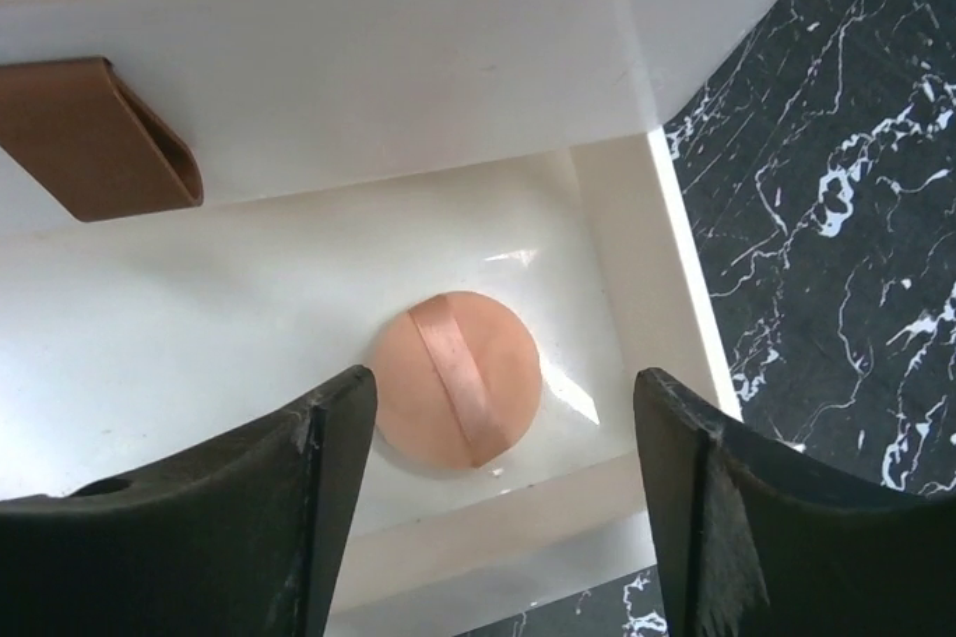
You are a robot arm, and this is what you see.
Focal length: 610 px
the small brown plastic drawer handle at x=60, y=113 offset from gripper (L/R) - left by 6.1 centimetres
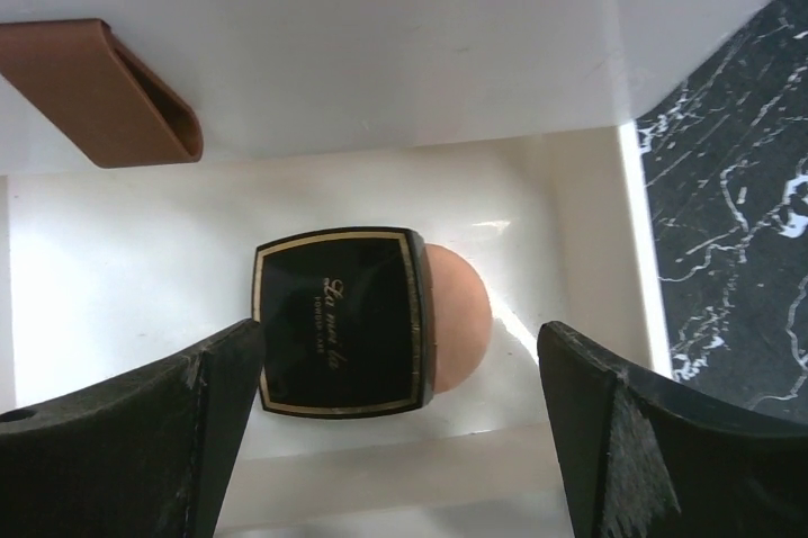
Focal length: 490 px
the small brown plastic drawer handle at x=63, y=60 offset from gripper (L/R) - left by 5.0 centimetres
